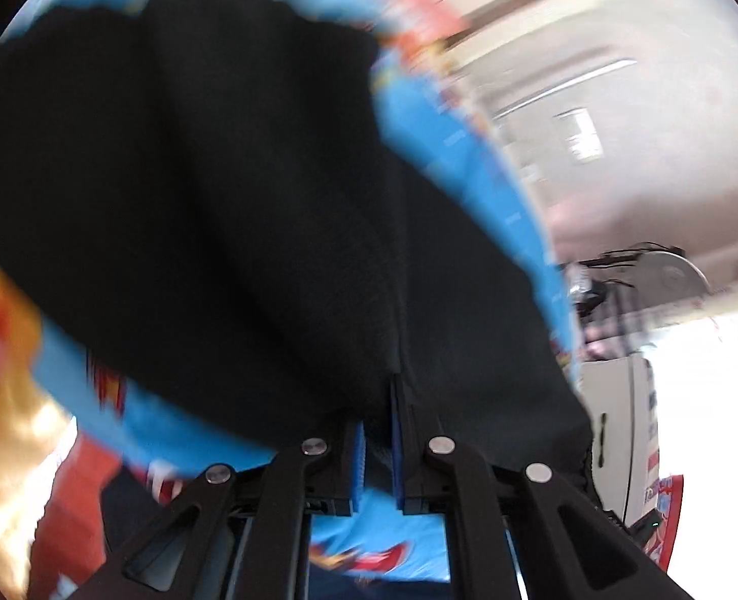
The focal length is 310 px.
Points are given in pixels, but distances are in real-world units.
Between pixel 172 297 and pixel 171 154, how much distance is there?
71 millimetres

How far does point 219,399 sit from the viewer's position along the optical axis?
0.411 ft

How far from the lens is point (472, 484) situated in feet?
0.197

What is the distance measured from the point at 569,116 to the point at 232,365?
1007 millimetres

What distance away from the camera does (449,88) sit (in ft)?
1.413

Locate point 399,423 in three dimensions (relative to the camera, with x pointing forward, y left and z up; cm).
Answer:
(9.0, -0.9, -3.7)

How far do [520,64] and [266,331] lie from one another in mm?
950

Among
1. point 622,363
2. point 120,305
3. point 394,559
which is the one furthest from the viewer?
point 622,363

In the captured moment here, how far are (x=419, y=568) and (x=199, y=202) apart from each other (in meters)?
0.292

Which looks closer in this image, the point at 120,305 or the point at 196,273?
the point at 120,305

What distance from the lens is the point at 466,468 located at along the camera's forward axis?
0.215 ft

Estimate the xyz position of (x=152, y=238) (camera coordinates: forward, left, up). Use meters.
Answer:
(0.116, 0.098, 0.028)

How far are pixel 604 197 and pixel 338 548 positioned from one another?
1.113 metres

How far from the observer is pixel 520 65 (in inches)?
24.50

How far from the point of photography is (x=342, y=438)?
0.279 feet

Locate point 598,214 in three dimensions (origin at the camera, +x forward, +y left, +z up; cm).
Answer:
(82.2, -76.6, 29.4)

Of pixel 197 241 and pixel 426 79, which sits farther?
pixel 426 79

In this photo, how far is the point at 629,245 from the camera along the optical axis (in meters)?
0.816

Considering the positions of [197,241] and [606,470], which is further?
[606,470]

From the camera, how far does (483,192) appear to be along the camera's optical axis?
1.271 feet

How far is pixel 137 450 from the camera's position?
0.094m

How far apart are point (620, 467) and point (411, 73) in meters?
0.784

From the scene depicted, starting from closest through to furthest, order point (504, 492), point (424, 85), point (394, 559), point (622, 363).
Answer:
point (504, 492) → point (394, 559) → point (424, 85) → point (622, 363)
